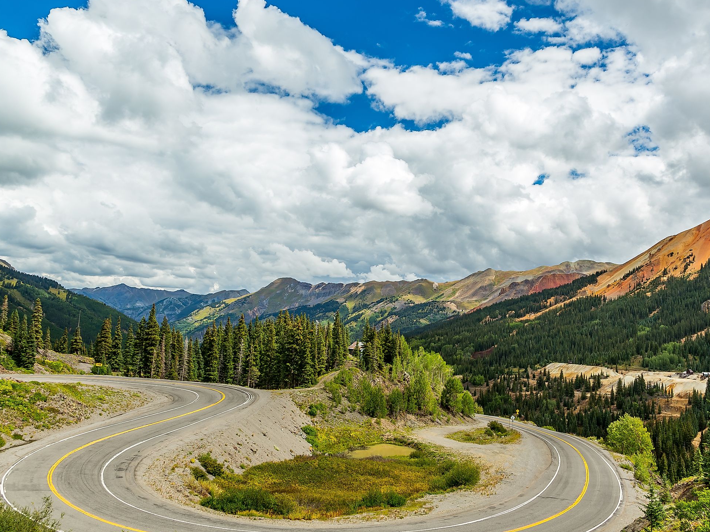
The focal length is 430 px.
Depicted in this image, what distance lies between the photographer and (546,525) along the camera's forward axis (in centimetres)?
3480

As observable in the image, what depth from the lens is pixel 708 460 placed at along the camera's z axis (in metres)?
42.4

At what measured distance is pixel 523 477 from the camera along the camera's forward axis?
52.9 meters

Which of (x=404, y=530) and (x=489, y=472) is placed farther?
(x=489, y=472)

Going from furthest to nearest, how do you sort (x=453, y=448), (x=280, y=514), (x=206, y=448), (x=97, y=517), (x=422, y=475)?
(x=453, y=448), (x=422, y=475), (x=206, y=448), (x=280, y=514), (x=97, y=517)

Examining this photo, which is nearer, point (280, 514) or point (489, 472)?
point (280, 514)

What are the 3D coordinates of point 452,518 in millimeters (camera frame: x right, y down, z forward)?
(8149, 20516, 35368)

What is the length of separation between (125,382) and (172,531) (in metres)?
52.7

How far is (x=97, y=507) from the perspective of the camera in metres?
31.5

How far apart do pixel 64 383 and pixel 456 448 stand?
199ft

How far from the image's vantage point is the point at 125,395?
64340 mm

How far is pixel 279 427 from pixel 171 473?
2689 cm

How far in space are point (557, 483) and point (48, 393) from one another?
195ft

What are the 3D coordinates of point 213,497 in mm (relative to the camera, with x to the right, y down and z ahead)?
(-11544, 19424, 38775)

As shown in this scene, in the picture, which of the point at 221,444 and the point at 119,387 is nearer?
the point at 221,444

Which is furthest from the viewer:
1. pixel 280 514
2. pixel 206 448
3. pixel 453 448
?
pixel 453 448

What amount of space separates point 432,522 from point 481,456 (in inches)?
1592

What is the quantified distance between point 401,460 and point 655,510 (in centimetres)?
4876

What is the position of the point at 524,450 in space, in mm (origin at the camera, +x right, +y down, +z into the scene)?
(30532, 32946, 75652)

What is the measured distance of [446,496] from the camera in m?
44.6

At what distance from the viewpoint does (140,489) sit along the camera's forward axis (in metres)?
36.1

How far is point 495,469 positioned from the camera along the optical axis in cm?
5921

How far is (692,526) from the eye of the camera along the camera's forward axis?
75.9 ft
